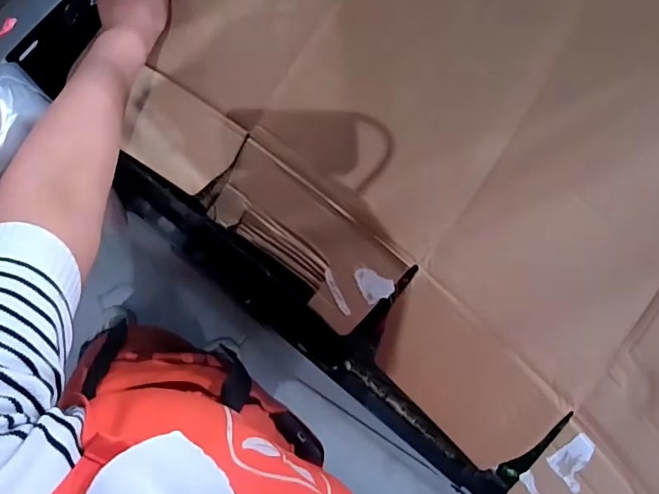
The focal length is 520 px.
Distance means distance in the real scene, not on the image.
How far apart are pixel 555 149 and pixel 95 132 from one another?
391 mm

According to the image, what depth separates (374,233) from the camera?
50.5cm

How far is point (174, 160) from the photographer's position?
1.678 feet

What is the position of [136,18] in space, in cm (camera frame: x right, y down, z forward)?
(-17.3, -22.5, 44.0)

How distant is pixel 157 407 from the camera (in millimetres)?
286

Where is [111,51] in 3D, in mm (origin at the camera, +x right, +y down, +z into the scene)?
(-183, -177, 403)

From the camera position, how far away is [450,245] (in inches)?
18.66

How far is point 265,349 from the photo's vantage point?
1474mm

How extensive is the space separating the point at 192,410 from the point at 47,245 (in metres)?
0.134

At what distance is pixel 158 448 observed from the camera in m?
0.208

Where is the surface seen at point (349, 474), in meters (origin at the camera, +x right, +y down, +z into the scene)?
(0.103, 0.766, 1.655)

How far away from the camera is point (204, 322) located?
1430mm

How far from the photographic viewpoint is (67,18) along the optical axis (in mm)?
453

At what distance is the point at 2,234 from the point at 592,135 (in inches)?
18.48

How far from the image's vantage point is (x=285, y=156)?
550mm
